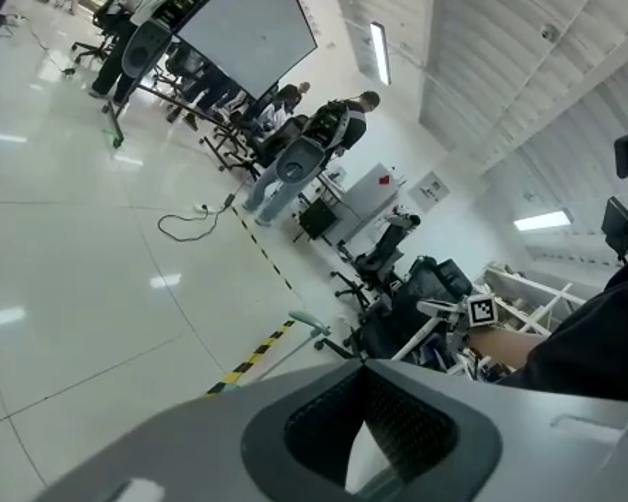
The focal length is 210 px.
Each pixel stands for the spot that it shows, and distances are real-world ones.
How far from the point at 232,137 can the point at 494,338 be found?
153.09 inches

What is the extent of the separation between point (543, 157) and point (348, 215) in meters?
2.90

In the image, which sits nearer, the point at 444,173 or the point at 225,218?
the point at 225,218

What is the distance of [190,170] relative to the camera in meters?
1.89

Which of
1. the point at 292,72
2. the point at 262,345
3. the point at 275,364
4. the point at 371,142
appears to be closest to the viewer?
the point at 275,364

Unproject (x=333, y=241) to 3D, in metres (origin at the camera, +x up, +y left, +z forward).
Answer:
(0.171, -0.320, 3.624)

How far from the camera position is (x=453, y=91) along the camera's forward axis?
7.032 feet

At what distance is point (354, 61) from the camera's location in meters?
3.87

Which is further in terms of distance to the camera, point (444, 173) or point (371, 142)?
point (371, 142)

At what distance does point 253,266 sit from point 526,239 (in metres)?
4.46

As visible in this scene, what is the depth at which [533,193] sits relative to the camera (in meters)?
2.00

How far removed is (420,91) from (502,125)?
4.831ft

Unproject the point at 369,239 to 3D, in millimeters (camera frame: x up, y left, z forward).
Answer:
(212, -1008, 3772)

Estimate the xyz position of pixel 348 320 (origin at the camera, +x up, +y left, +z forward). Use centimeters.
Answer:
(-73.6, -35.2, 216.3)

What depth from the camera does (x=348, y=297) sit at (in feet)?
8.54

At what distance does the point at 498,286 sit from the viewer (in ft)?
8.76

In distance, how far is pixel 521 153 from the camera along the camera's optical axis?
1.81 m

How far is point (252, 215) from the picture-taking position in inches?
89.10

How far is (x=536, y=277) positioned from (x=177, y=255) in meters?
4.71

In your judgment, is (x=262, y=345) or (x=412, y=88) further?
(x=412, y=88)

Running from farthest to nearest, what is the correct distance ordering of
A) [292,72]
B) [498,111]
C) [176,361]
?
[292,72] → [498,111] → [176,361]

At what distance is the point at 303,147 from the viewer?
70.41 inches

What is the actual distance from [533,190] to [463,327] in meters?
3.29
